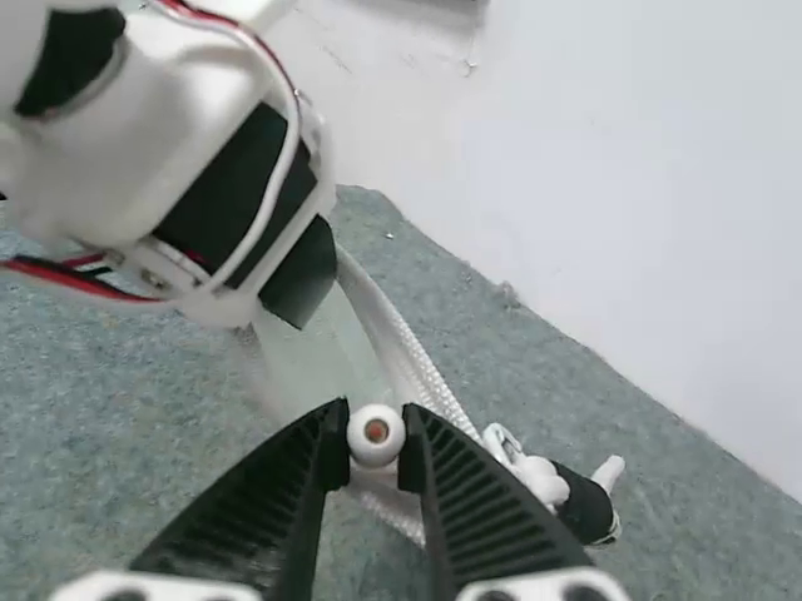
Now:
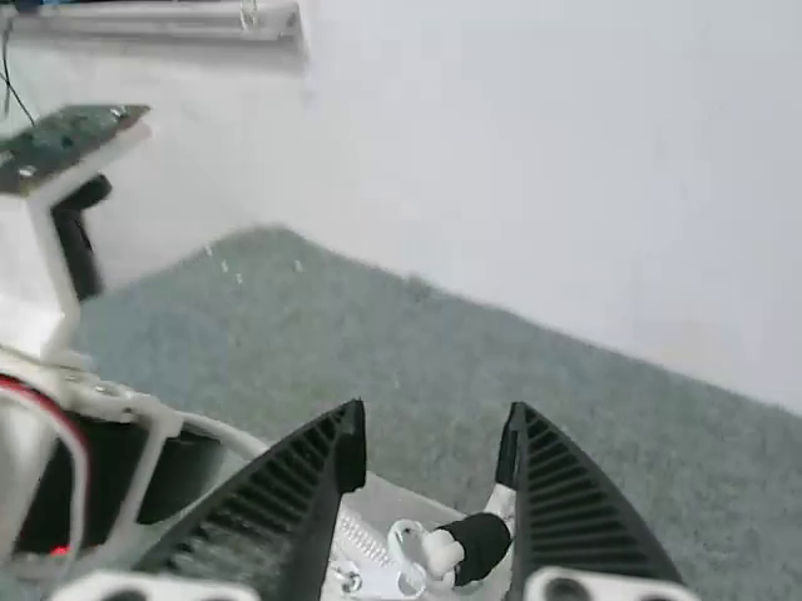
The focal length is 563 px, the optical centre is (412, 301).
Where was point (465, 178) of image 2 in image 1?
[606, 198]
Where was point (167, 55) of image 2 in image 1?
out of view
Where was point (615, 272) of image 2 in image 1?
[739, 348]
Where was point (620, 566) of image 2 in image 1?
on the gripper
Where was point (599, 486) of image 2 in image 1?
on the gripper
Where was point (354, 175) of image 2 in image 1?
[482, 161]
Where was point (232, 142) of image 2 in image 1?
[367, 92]
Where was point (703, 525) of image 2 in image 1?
out of view
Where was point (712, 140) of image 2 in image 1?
out of view
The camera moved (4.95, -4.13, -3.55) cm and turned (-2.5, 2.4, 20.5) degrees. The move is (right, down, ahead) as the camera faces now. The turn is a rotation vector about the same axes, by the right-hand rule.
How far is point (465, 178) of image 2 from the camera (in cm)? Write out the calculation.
In image 1: (606, 198)
Lens distortion: small
With the camera's turn undone = (606, 198) rotated by (2.5, -2.4, -20.5) degrees = (530, 117)
Disparity in x = 530 − 465 = 65 px
Pixels from centre = 530 − 412 = 118 px
Depth = (focal length × move right − pixels from centre × move ahead) / disparity = (563 × 4.95 − 118 × (-3.55)) / 65 = (2786.85 − (-418.9)) / 65 = 3205.75 / 65 = 49.3 cm
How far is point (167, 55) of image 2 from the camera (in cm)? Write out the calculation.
In image 1: out of view, so can't triangulate
Depth by eye ≈ 65.9 cm
